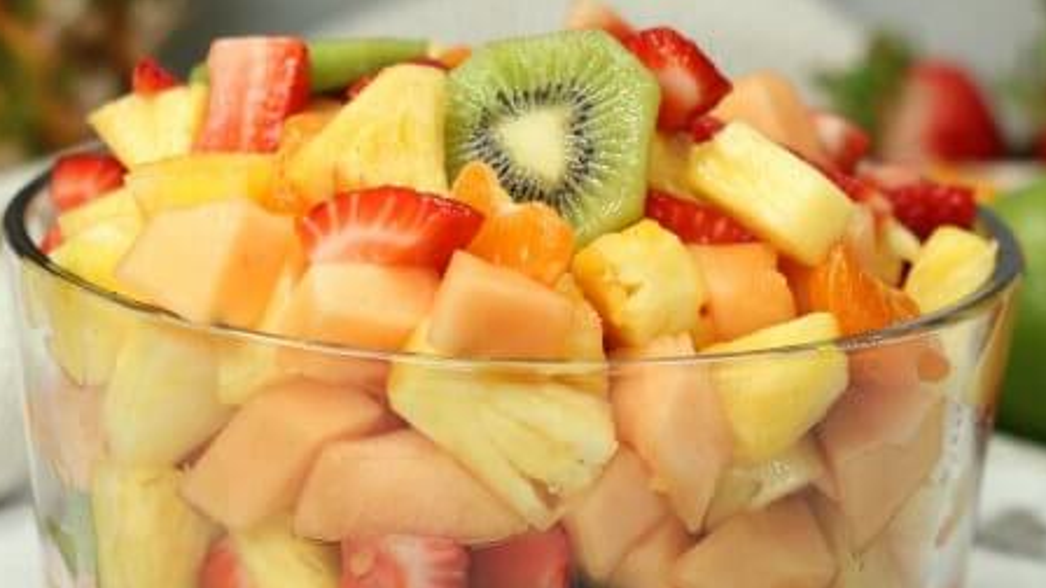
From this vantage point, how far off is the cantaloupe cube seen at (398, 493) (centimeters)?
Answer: 58.2 cm
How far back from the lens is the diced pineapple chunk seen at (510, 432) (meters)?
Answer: 0.580 m
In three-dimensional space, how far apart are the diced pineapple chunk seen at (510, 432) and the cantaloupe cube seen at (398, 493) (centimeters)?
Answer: 2.2 cm
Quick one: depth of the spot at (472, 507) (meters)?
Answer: 0.581 m
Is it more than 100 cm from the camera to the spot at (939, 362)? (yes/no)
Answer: No
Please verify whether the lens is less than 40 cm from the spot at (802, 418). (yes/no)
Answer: No
